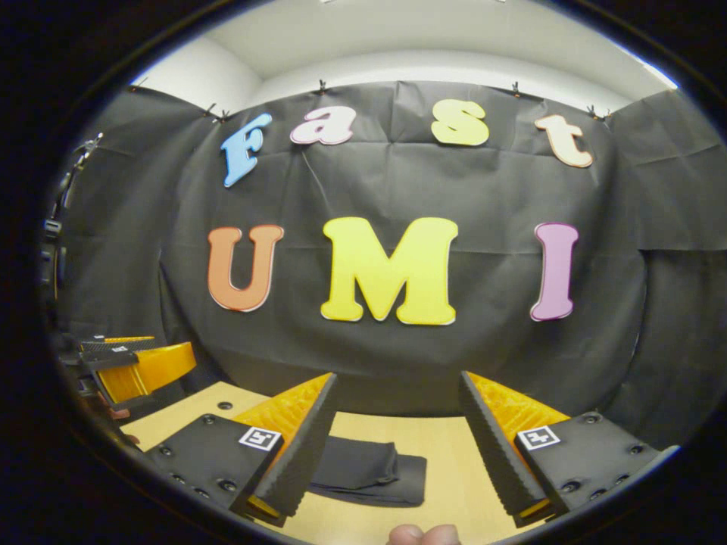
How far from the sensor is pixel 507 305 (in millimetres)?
536

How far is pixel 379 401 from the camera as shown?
604mm

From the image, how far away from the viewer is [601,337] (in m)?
0.459

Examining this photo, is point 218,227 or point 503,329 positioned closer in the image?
point 503,329

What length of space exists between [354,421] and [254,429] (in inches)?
26.37

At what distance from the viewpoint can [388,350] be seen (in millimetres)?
589

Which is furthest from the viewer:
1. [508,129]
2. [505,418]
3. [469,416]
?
[508,129]

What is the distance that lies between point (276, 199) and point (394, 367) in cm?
63.8

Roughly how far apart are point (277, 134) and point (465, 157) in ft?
2.100

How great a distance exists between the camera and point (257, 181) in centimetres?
68.3

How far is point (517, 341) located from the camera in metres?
0.528

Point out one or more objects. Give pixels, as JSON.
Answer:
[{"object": "jeans", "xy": [366, 471]}]

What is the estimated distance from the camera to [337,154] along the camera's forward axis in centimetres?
65.4

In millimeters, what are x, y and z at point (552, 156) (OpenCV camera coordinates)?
(609, -460, 536)

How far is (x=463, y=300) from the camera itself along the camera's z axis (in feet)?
1.854

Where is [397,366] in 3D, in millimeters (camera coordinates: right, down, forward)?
(83, 278, 583)

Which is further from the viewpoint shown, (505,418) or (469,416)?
(469,416)

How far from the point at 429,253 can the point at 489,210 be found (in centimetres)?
22.2
